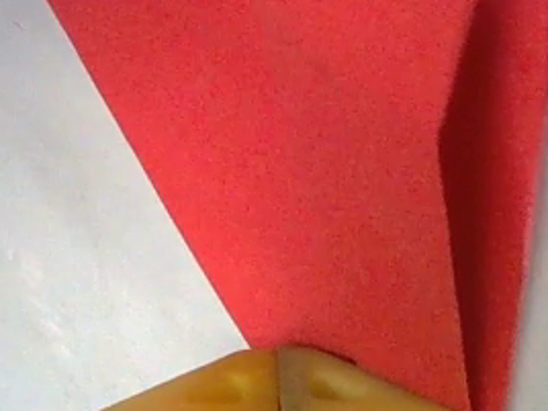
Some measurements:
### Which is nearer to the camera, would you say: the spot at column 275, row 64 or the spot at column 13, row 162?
the spot at column 275, row 64

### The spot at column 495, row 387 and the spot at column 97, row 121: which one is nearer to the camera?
the spot at column 495, row 387

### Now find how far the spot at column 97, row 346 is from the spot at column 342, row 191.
2.7 inches

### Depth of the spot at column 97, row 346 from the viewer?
5.2 inches

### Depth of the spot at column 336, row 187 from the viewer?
3.2 inches

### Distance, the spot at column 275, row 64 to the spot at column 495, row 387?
1.5 inches

